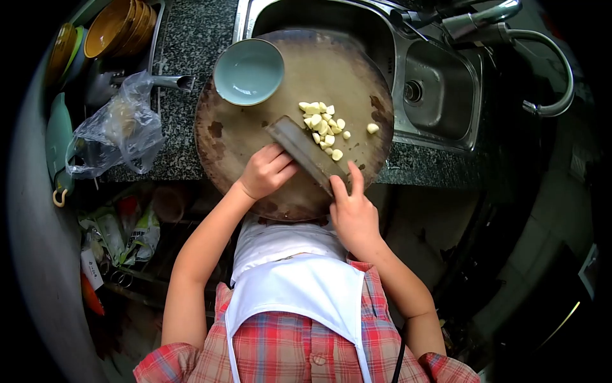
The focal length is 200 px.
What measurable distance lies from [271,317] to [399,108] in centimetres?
47.7

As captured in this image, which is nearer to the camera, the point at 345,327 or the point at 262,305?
the point at 262,305

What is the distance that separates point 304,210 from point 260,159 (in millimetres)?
164

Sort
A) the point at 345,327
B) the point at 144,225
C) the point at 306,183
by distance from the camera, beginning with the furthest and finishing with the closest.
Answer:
the point at 144,225 → the point at 306,183 → the point at 345,327

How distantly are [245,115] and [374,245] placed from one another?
0.320 m

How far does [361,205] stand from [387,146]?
0.165m

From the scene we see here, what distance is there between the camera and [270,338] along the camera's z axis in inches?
6.23

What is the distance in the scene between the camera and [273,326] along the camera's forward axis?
17.1 cm

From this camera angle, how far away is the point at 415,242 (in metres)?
1.077

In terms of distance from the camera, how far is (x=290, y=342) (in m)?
0.160

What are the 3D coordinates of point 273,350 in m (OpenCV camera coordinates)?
(-0.035, 0.147, 0.147)

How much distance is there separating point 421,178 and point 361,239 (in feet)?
1.009

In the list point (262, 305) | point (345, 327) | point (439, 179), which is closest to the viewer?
point (262, 305)

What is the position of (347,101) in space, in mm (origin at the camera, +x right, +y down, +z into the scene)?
(72, -185, 336)

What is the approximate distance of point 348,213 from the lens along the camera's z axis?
304 millimetres

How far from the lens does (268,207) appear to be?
41.5cm

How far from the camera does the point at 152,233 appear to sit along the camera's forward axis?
80.3 centimetres

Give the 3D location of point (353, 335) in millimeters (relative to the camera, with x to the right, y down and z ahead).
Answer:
(47, 145, 169)

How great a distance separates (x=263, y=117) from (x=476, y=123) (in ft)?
2.050

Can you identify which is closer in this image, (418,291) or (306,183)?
(418,291)

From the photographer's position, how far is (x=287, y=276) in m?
0.216

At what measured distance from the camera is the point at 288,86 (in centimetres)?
31.6
